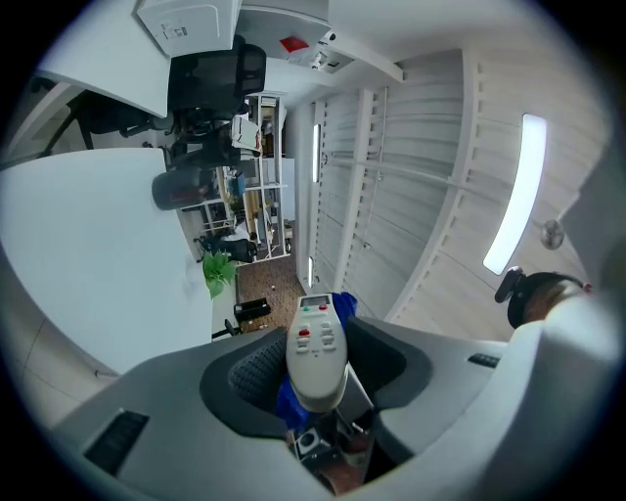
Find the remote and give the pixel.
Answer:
(316, 345)

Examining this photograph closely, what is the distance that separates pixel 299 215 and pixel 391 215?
287.0 centimetres

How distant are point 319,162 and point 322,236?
78.25 inches

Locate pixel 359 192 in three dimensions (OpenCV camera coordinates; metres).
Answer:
(0.774, -0.977, 2.418)

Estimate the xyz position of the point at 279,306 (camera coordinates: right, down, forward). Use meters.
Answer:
(-1.221, 2.006, 4.785)

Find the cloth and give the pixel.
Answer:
[342, 301]

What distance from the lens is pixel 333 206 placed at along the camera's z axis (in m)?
3.36

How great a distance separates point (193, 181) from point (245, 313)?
4.79m

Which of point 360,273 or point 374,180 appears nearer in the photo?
point 374,180

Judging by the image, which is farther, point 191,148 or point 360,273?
point 360,273

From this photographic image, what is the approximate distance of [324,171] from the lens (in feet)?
10.95

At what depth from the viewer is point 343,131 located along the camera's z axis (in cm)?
238.6

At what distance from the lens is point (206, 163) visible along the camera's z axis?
112.4 centimetres

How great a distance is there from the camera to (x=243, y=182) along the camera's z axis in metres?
2.33

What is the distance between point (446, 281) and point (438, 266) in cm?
20.7

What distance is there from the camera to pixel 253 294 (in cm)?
507.7

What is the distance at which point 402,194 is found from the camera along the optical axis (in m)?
1.78

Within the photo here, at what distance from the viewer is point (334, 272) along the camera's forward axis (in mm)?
4008

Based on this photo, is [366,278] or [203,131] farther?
[366,278]
